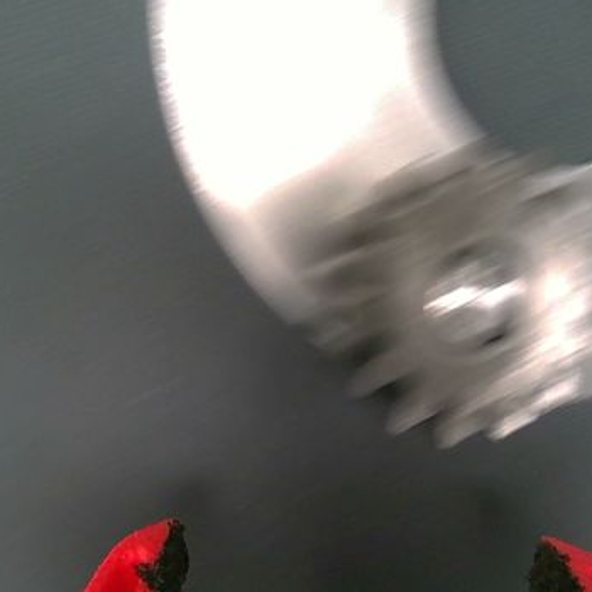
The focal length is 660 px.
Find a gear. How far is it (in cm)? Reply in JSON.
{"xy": [465, 283], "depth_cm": 11.6}
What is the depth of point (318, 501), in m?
0.127
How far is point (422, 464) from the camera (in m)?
0.129
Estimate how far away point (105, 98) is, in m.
0.110
